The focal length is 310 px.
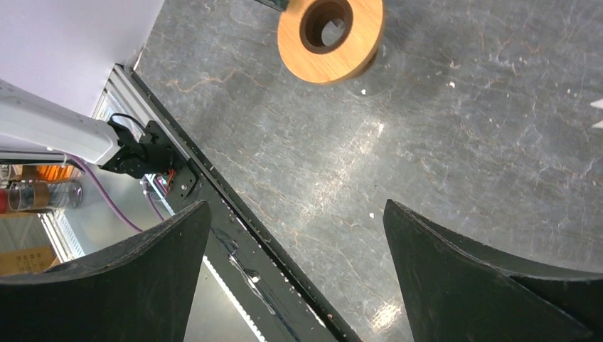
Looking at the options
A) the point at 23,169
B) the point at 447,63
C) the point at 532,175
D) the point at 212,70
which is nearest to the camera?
the point at 532,175

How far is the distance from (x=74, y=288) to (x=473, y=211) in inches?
16.29

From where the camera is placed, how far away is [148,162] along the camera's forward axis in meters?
0.58

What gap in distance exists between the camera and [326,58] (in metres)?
0.32

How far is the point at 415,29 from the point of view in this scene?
41.3 cm

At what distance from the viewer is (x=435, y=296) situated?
9.5 centimetres

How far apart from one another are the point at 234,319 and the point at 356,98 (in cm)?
45.1

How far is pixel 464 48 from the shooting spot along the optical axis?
384mm

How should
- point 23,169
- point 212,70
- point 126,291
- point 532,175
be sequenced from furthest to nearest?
point 23,169 → point 212,70 → point 532,175 → point 126,291

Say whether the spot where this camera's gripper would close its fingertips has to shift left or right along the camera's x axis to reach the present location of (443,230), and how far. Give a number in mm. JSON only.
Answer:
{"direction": "right", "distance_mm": 51}

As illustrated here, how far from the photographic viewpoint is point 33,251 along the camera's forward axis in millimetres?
2706

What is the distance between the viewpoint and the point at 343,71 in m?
0.31

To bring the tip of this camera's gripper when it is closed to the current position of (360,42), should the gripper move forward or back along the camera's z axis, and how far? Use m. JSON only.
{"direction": "forward", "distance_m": 0.151}

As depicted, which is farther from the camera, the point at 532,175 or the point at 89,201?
the point at 89,201

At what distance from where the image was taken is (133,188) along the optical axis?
2.373 ft

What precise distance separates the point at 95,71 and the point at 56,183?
325 mm

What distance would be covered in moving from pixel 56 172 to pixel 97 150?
0.53 m

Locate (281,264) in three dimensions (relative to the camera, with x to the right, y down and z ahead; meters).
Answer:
(-0.033, 0.160, 0.528)

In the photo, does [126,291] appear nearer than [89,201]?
Yes

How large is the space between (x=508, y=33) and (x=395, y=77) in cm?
13.7

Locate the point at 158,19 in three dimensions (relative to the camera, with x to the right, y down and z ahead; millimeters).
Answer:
(-316, -340, 680)

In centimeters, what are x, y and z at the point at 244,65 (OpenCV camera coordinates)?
(-10.1, -19.4, 55.8)

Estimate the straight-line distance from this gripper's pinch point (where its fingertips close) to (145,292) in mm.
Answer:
77

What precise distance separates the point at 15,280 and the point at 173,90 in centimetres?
66.8

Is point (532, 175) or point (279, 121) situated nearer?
point (532, 175)

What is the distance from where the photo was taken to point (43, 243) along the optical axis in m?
2.82

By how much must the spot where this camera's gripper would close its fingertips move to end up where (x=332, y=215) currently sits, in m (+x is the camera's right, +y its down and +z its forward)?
(0.052, 0.050, 0.325)
